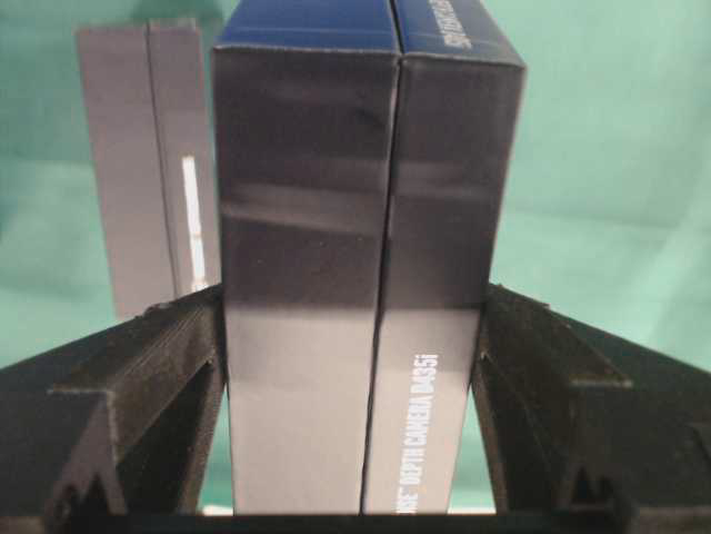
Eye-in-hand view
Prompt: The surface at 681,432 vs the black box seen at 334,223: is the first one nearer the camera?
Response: yes

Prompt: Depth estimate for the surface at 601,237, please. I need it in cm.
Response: Roughly 44.9 centimeters.

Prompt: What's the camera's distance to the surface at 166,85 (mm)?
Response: About 318 millimeters from the camera.

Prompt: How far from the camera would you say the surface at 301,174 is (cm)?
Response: The surface at 301,174 sits about 11.3 centimeters away.

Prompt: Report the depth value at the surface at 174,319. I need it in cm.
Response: Depth: 12.3 centimeters.

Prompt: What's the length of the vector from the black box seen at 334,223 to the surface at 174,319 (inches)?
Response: 1.3 inches or so.

